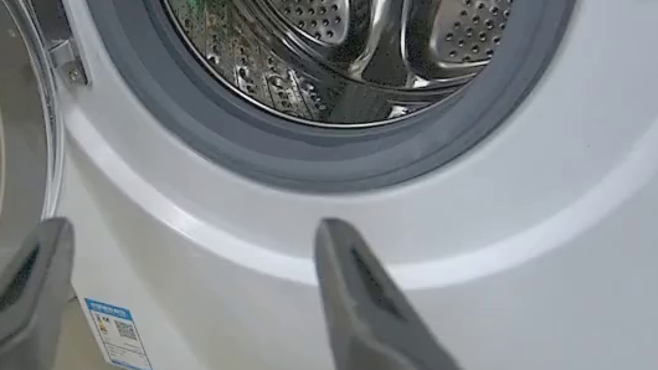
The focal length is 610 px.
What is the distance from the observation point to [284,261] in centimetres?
53.3

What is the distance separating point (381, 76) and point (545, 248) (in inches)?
17.49

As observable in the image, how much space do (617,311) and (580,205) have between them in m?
0.076

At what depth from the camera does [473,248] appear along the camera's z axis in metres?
0.466

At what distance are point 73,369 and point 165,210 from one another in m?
0.362

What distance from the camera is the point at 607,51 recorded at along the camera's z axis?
373mm

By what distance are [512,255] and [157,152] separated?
0.958 ft

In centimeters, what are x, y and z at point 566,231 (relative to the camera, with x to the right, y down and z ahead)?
(14.5, 2.9, 42.1)

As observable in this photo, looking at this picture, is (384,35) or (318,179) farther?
(384,35)

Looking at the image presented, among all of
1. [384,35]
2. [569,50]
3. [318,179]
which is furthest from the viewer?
[384,35]

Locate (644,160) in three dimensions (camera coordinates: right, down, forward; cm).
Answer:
(17.2, -1.3, 38.5)

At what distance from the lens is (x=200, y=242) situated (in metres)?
0.543

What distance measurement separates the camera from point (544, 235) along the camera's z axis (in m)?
0.433

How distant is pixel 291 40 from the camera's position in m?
0.835

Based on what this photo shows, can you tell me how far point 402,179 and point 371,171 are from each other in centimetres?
2.2

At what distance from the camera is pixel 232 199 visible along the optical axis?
0.525 metres

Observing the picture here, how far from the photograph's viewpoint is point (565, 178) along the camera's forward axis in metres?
0.417

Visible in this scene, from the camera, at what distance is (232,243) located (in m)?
0.543

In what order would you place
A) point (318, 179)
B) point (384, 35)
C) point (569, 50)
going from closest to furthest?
point (569, 50) < point (318, 179) < point (384, 35)

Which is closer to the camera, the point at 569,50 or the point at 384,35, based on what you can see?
the point at 569,50

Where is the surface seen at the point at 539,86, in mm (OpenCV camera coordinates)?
(121, -58, 397)

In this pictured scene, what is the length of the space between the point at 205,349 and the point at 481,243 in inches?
12.27
